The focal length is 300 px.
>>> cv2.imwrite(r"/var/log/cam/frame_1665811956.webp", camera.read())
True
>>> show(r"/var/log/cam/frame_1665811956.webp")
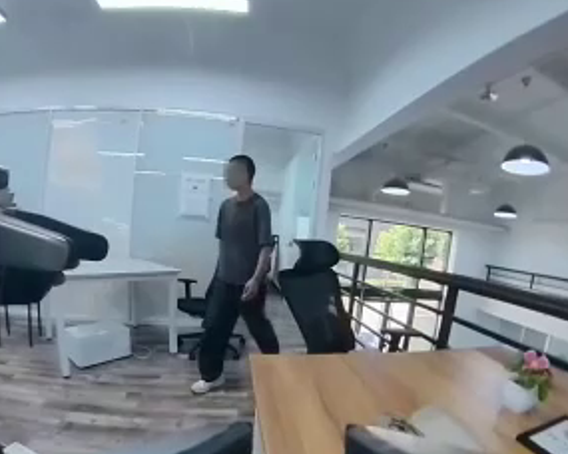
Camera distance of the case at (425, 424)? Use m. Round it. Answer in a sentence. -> Seen from the camera, the case at (425, 424) lies at a depth of 0.4 metres.
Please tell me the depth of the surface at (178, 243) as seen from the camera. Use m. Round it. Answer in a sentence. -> Looking through the camera, the surface at (178, 243) is about 3.2 metres away.
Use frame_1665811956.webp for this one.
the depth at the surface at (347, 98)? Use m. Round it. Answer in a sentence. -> Seen from the camera, the surface at (347, 98) lies at a depth of 3.4 metres.
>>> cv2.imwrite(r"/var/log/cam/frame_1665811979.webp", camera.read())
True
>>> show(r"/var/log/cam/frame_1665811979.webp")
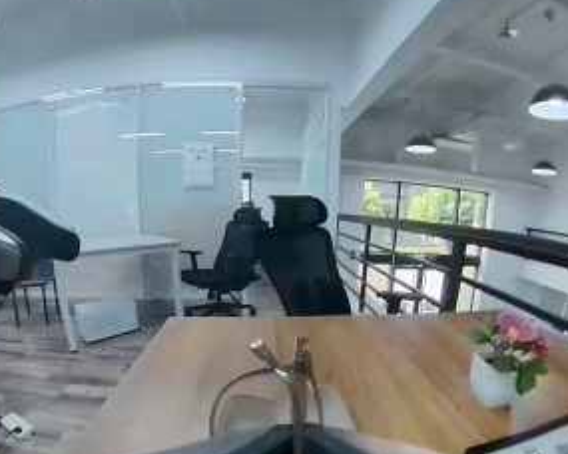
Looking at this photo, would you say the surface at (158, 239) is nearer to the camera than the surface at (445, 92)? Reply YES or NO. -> YES
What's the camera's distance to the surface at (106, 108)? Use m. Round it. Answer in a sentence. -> The distance from the camera to the surface at (106, 108) comes out to 3.1 metres.
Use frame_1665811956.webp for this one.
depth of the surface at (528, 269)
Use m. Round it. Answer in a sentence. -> From where the picture was taken, the surface at (528, 269) is about 5.2 metres away.
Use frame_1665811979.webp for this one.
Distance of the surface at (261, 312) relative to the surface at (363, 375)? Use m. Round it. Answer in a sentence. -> Taking depth into account, the surface at (363, 375) and the surface at (261, 312) are 2.5 metres apart.
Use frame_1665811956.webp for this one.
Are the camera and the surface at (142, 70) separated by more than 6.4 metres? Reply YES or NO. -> NO
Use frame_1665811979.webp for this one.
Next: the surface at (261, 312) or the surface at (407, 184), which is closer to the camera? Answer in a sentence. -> Of the surface at (261, 312) and the surface at (407, 184), the camera is closer to the surface at (261, 312).
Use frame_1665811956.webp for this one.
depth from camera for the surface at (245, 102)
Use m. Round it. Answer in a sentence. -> Looking through the camera, the surface at (245, 102) is about 3.3 metres away.
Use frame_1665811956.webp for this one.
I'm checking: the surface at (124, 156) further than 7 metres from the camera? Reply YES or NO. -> NO
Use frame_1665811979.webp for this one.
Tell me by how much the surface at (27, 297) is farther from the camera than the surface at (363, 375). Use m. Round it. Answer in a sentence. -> How much farther the surface at (27, 297) is than the surface at (363, 375) from the camera: 2.1 metres.
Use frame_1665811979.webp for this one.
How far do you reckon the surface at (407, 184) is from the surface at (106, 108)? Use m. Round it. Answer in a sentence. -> In the real scene, the surface at (407, 184) and the surface at (106, 108) are separated by 5.2 metres, point to point.
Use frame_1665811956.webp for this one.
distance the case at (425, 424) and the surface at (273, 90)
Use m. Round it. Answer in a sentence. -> Taking depth into account, the case at (425, 424) and the surface at (273, 90) are 3.5 metres apart.
